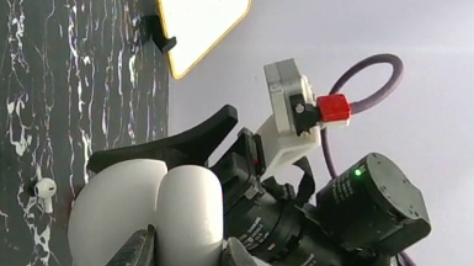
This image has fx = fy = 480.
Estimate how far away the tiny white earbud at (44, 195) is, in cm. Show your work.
Actual size ~ 2.7 cm
Edges: (44, 179), (44, 212)
Size in pixels = 212 - 179 = 33 px
Distance = focal length * actual size / size in pixels = 480 * 2.7 / 33 = 39.3 cm
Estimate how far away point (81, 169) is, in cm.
46.1
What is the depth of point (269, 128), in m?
0.339
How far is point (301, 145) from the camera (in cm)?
32.3
